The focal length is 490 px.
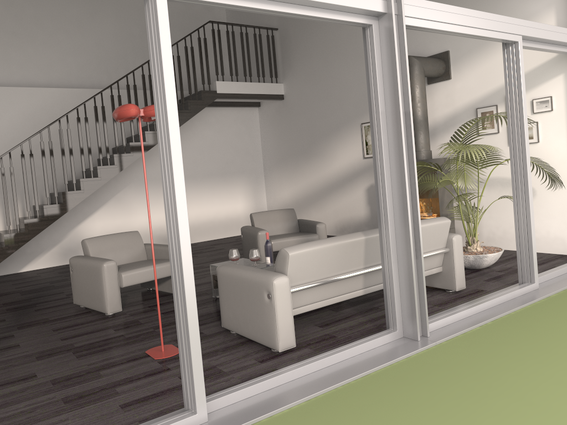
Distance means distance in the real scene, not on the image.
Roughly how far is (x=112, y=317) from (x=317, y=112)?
5.58 meters

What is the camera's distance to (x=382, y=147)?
3318 millimetres

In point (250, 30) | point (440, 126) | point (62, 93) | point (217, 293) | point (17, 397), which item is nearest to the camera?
point (17, 397)

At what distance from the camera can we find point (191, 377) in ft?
8.00

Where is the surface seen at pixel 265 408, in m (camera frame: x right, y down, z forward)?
(-0.09, 1.12, 2.54)

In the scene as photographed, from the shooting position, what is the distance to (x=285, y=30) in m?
9.55

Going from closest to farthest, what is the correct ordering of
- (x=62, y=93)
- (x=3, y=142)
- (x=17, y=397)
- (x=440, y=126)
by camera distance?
(x=17, y=397) → (x=440, y=126) → (x=3, y=142) → (x=62, y=93)

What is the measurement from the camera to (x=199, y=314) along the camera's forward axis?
451 cm

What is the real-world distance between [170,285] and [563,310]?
3.73 metres

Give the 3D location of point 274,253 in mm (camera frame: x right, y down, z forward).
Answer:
(-132, 927, 7551)

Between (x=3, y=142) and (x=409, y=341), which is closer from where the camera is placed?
(x=409, y=341)

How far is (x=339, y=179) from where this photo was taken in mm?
8698

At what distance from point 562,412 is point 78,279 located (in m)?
4.41

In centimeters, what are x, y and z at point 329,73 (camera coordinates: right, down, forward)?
(81, -211, 864)

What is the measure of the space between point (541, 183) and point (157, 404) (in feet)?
16.4

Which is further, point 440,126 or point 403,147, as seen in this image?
point 440,126

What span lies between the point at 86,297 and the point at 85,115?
12.1 feet

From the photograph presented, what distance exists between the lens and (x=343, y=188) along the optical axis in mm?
8647

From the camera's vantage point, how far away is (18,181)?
797cm

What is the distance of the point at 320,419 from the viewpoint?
242 centimetres

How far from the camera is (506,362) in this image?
2.90 metres

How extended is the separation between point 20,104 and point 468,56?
22.6ft

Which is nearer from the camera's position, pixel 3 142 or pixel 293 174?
pixel 3 142
